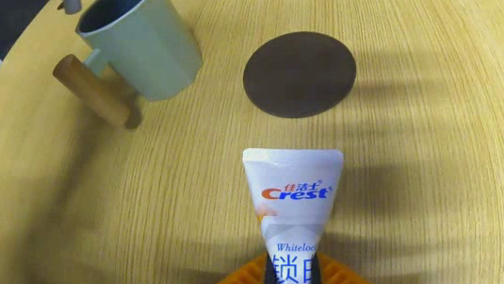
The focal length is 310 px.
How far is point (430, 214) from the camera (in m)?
0.168
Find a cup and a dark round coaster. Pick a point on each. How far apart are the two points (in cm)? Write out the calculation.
Cup: pixel (132, 29), depth ≈ 17.7 cm
Dark round coaster: pixel (300, 72), depth ≈ 23.1 cm
Gap across the image ≈ 11.7 cm
Depth gap = 23.1 - 17.7 = 5.4 cm
Total distance = sqrt(gap across the image^2 + depth gap^2) = sqrt(11.7^2 + 5.4^2) = 12.9 cm
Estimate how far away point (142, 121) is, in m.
0.246
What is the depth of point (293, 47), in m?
0.244
